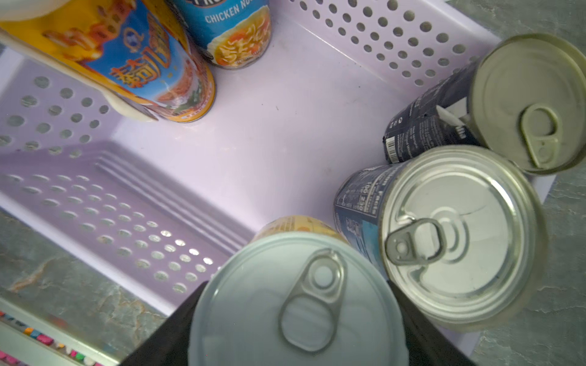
Q1. depth check: the surface at 82,223 vs the surface at 203,126, which is farther
A1. The surface at 203,126

Q2. Which of the surface at 515,172 and the surface at 163,257 is at the greater distance from the camera?
A2. The surface at 163,257

Q3. Checking: how far is the surface at 262,83 from my camera right now in cm?
A3. ~21.1 centimeters

